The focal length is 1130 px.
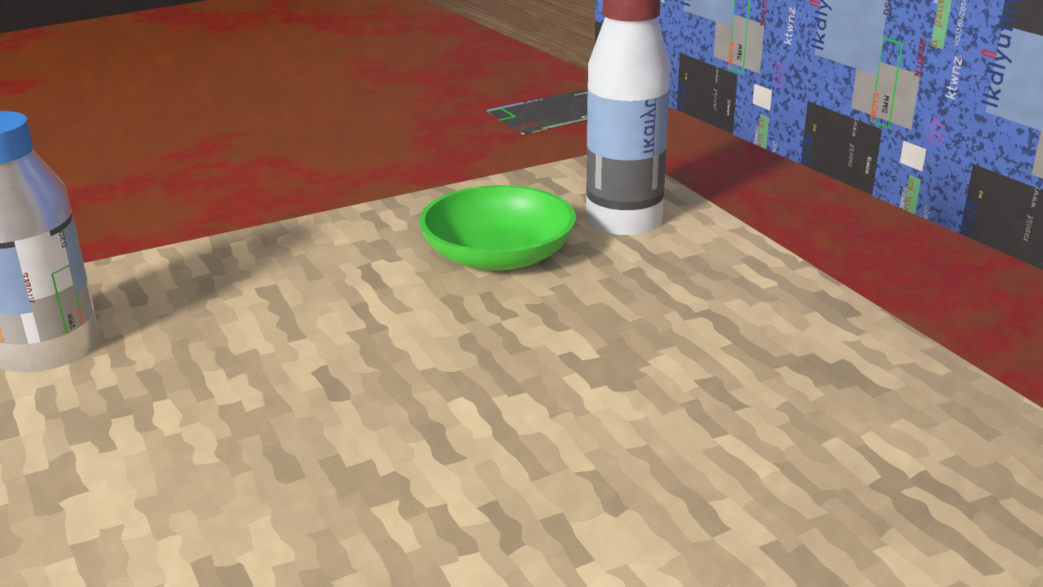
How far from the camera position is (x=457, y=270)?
594 mm

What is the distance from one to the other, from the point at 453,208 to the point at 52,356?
0.222 m

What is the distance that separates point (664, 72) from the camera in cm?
59.1

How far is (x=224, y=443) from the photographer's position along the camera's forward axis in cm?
46.5

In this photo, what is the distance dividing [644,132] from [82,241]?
31.6 cm

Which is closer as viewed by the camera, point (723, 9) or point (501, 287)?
point (501, 287)

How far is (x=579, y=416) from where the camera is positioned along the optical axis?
0.478 meters

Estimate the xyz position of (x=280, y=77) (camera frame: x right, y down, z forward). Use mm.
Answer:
(-187, -168, 878)

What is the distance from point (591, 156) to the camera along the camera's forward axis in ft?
2.027

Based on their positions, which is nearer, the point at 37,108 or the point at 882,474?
the point at 882,474

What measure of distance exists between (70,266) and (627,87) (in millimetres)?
285

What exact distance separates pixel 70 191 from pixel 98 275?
12.3 cm

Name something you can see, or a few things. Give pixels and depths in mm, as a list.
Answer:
- bottle (627, 120): 595 mm

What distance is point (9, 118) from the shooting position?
48.6 centimetres

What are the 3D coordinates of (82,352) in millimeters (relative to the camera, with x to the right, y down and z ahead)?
(-203, 27, 524)

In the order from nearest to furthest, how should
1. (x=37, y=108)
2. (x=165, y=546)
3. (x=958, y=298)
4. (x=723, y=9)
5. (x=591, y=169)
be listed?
(x=165, y=546) → (x=958, y=298) → (x=591, y=169) → (x=37, y=108) → (x=723, y=9)

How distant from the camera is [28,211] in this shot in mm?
481

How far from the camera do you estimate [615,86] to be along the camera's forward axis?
0.588 m
